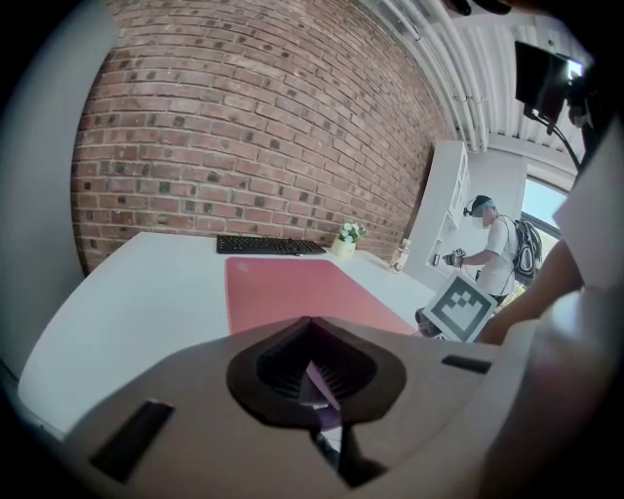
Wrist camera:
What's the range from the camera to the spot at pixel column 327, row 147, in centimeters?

60.6

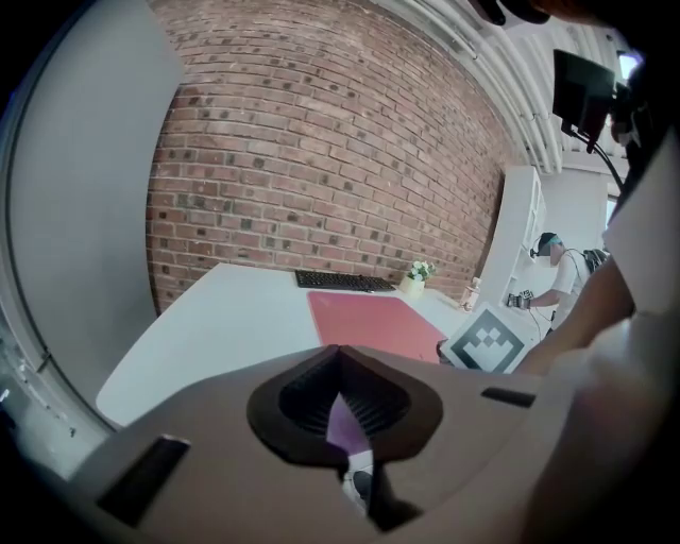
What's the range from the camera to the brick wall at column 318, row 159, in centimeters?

55.5

